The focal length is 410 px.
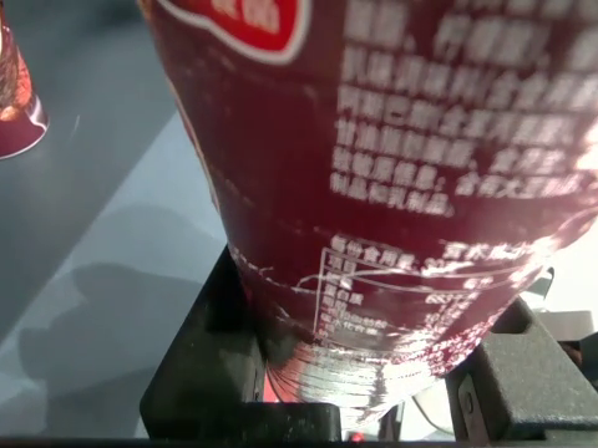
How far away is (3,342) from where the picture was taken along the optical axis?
8.05 inches

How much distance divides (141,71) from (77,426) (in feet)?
0.894

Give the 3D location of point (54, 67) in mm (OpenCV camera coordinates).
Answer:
(-192, -122, 328)

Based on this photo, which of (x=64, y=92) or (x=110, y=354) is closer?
(x=110, y=354)

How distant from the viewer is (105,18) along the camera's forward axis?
379 millimetres

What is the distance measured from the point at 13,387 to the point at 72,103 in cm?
20.6

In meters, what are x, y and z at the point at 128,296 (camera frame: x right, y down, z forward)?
(-0.097, 0.042, 0.236)

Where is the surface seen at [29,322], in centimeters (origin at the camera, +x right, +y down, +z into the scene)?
(-13.8, 5.1, 21.3)

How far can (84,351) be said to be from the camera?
21.1 cm

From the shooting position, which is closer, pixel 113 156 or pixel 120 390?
pixel 120 390

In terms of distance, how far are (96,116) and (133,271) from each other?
13.6 centimetres

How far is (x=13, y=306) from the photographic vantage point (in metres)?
0.215

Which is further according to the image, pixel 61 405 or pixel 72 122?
pixel 72 122

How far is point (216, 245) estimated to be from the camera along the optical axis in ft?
0.889

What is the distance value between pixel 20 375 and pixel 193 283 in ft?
0.309

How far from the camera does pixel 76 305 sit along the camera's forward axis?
22.4 cm

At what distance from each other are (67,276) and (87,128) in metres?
0.122

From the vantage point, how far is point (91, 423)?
19.6 cm

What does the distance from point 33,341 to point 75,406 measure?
0.131 feet

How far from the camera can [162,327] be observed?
0.754 ft

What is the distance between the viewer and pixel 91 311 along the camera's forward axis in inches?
8.85
